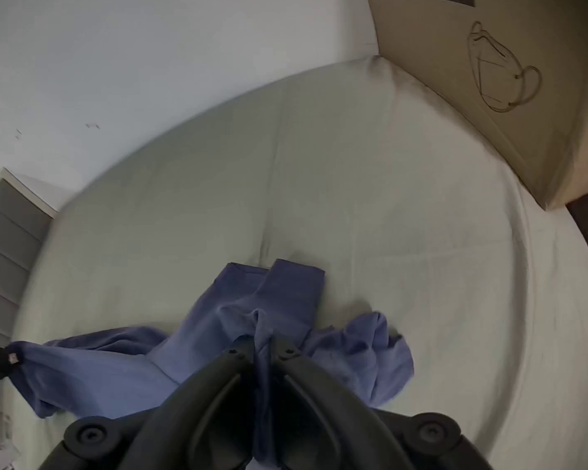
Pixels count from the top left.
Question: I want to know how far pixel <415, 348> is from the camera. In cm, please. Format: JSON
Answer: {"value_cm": 17.1}

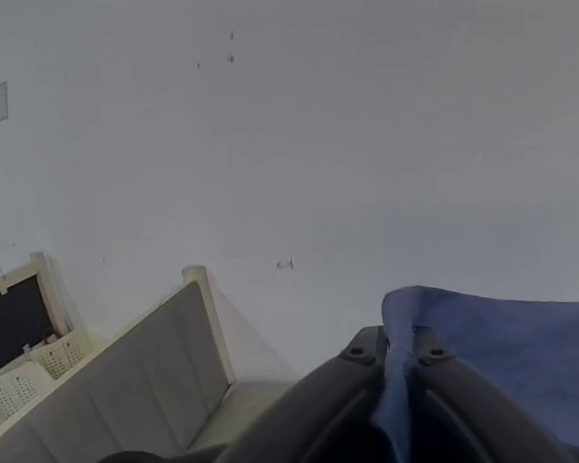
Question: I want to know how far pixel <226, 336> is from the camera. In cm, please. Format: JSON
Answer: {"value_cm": 119.4}

